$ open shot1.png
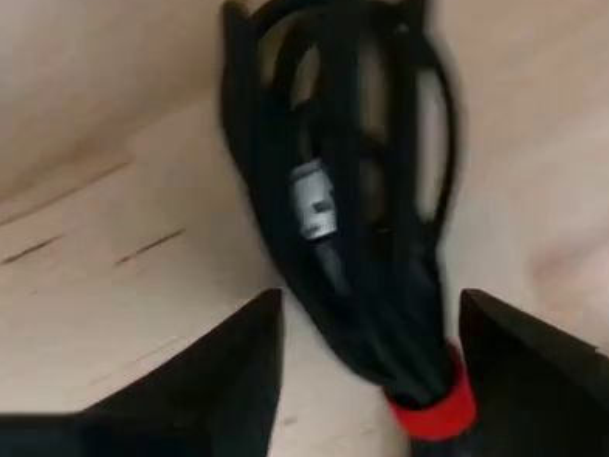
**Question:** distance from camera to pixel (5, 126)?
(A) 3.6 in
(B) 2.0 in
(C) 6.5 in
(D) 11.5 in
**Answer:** (A) 3.6 in

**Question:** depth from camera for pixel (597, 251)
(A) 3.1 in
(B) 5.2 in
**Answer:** (B) 5.2 in

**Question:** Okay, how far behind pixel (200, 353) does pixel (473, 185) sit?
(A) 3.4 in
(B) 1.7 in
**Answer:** (B) 1.7 in

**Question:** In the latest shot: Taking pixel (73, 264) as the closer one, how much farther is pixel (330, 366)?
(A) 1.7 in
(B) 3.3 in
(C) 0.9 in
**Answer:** (C) 0.9 in

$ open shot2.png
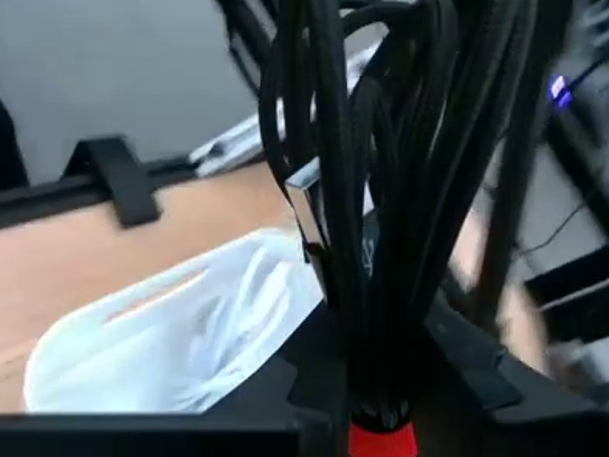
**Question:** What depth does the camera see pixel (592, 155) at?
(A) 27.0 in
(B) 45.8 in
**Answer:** (A) 27.0 in

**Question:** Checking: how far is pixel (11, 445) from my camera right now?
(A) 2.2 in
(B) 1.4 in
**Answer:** (B) 1.4 in

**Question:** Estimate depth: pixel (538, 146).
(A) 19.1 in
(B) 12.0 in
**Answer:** (B) 12.0 in

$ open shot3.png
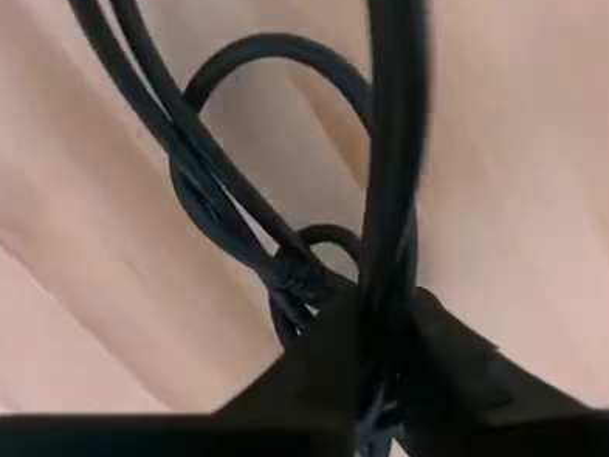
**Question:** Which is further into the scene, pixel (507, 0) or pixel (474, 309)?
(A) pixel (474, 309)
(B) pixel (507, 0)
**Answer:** (A) pixel (474, 309)

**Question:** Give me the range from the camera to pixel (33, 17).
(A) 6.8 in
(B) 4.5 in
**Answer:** (B) 4.5 in

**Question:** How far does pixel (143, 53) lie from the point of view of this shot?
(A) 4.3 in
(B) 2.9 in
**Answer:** (A) 4.3 in

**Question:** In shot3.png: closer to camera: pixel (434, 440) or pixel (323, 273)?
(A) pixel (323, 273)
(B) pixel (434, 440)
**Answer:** (B) pixel (434, 440)

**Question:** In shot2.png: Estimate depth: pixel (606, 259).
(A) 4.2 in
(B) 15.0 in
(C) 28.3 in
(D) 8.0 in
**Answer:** (C) 28.3 in

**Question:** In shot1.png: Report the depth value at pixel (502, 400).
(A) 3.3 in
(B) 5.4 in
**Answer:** (A) 3.3 in

